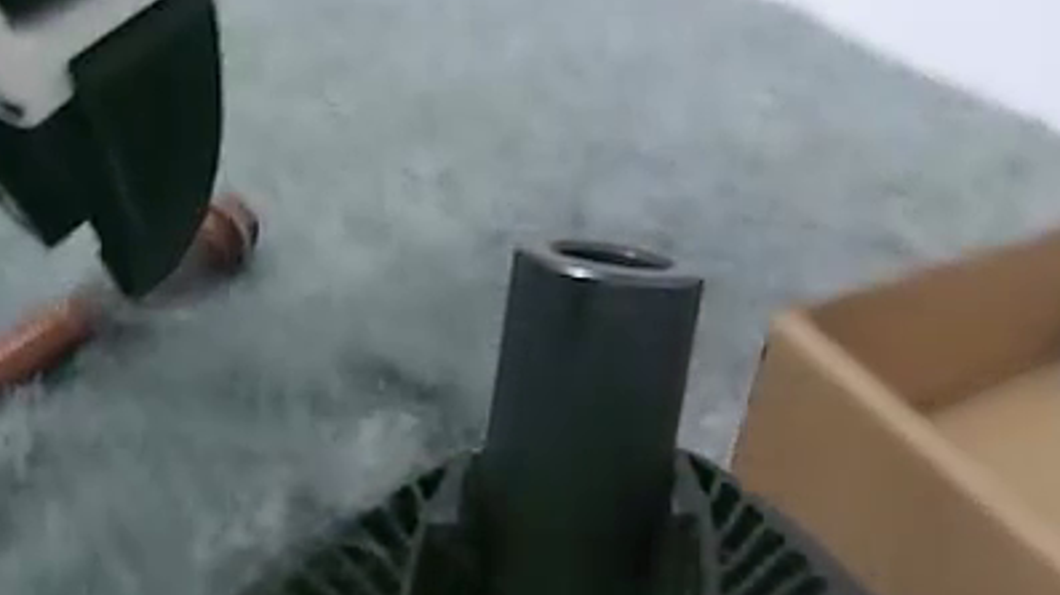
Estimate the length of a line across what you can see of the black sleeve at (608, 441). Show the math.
Actual size ≈ 1.9 cm
Opposite edges: (489, 422), (676, 453)
Size in pixels = sqrt((676 - 489)^2 + (453 - 422)^2) = 190 px
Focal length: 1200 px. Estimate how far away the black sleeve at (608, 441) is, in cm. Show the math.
Depth = focal length * actual size / size in pixels = 1200 * 1.9 / 190 = 12.0 cm
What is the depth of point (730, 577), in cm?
10.5
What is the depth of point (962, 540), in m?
0.18
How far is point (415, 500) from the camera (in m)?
0.11
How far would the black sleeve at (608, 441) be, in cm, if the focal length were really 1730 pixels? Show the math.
Depth = focal length * actual size / size in pixels = 1730 * 1.9 / 190 = 17.3 cm
